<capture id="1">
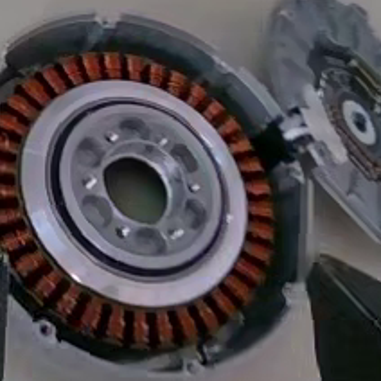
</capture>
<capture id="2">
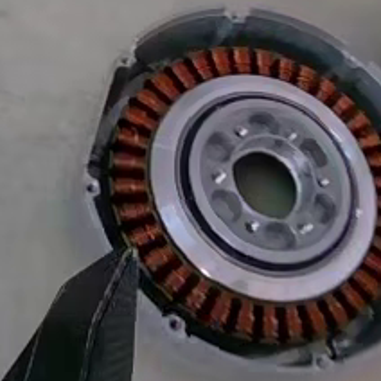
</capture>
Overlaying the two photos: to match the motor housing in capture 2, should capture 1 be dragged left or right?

Right.

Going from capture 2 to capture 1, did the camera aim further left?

No.

